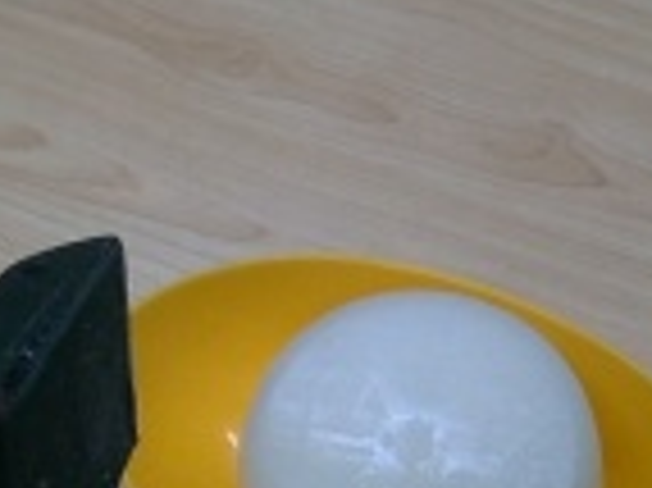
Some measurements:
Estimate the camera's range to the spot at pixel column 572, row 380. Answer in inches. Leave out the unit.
7.2
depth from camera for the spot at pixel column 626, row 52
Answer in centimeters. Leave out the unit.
32.4
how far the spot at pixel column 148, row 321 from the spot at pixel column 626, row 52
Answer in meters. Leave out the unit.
0.196
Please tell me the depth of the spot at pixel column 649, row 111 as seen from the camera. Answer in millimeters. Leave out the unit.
306
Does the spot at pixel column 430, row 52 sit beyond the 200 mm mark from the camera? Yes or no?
yes
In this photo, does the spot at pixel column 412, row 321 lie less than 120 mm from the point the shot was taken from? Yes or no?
no
